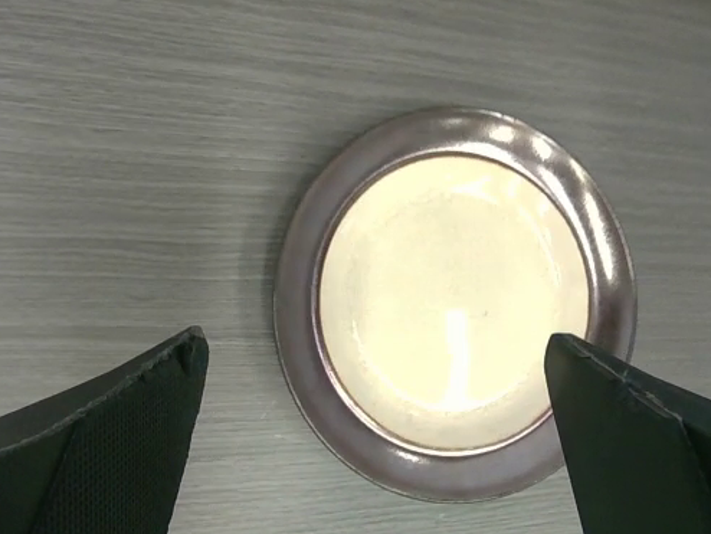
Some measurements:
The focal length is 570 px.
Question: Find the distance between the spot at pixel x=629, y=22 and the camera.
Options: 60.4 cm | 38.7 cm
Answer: 38.7 cm

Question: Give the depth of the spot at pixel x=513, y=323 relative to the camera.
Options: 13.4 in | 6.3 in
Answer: 13.4 in

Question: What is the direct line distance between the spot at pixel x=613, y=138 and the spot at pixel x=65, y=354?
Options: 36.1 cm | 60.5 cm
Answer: 36.1 cm

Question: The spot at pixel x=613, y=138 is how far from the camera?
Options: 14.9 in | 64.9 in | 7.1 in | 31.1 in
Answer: 14.9 in

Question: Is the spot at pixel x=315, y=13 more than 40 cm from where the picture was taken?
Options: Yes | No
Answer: No

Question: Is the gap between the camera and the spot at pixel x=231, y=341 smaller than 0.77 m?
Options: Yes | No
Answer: Yes

